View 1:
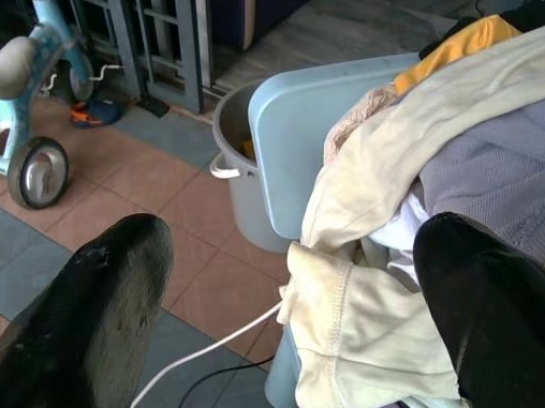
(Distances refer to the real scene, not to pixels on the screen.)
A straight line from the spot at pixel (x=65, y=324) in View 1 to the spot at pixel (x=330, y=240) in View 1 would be 10.6 inches long.
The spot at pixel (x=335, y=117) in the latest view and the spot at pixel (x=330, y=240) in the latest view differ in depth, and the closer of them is the spot at pixel (x=330, y=240) in the latest view.
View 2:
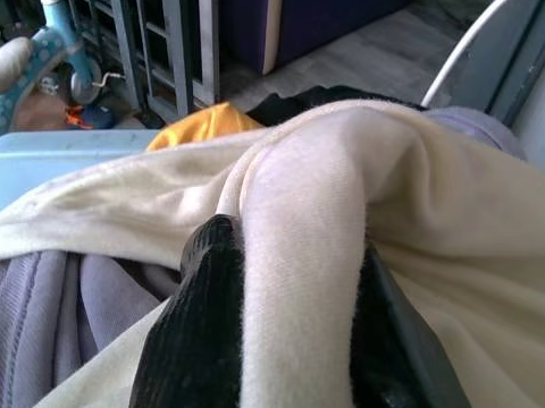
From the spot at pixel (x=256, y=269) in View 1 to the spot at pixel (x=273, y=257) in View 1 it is 1.9 inches.
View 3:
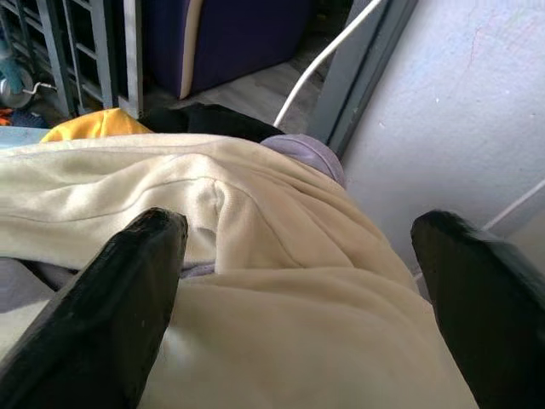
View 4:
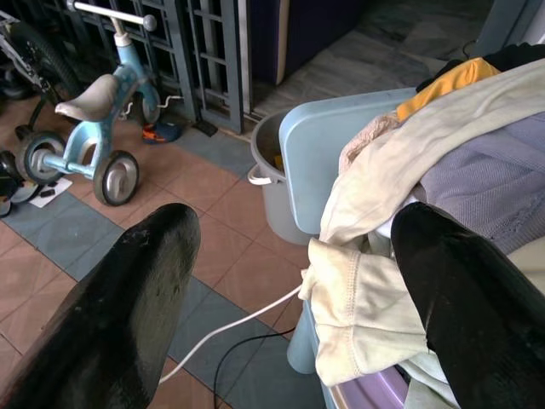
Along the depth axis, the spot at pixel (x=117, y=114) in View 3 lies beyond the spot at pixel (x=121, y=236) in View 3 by 5.7 inches.
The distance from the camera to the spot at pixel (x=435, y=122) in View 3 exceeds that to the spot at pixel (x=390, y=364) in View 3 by 21.0 inches.
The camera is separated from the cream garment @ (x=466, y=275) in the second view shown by 4.1 inches.
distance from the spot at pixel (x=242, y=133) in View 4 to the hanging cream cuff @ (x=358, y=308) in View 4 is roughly 44.3 inches
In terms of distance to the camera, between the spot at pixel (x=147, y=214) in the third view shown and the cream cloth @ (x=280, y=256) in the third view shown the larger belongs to the cream cloth @ (x=280, y=256) in the third view shown.
